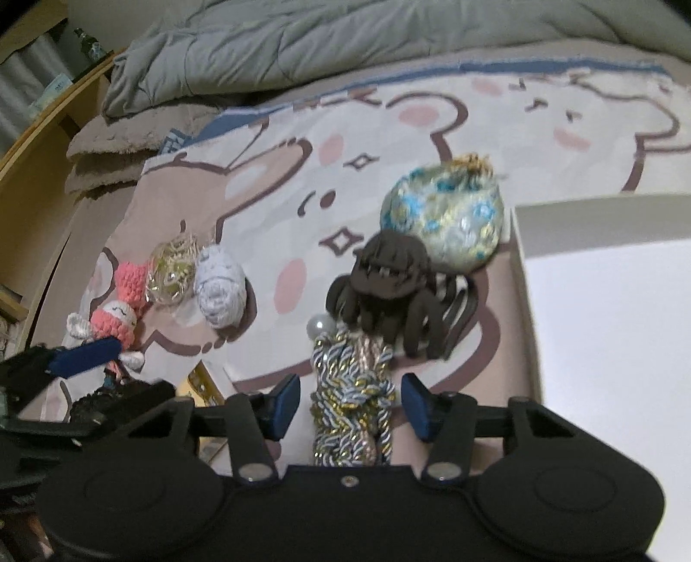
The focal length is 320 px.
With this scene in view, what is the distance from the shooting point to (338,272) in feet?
0.807

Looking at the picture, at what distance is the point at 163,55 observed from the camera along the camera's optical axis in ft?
1.382

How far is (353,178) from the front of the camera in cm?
29.3

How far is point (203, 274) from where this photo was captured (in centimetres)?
24.8

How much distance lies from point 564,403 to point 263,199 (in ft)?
1.089

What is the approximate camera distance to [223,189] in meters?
0.379

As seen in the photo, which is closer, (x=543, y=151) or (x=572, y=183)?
(x=572, y=183)

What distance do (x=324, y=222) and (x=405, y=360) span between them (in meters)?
0.146

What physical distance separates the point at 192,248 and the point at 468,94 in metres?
0.359

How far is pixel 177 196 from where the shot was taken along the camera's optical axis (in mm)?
411

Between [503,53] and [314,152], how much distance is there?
384 millimetres

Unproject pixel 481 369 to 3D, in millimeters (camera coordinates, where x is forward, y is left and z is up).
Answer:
(176, -75, -41)

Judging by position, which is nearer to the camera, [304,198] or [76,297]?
[304,198]

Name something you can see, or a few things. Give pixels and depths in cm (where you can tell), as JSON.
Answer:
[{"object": "open white box", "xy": [605, 346], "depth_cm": 15.0}, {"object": "blue brocade pouch", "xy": [445, 221], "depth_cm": 20.9}, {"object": "braided blue-gold cord", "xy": [352, 389]}]

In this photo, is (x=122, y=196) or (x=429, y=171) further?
(x=122, y=196)

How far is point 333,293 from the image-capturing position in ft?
0.663

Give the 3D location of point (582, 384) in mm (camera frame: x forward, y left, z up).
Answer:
(147, -133, -48)

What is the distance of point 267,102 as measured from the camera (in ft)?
1.811
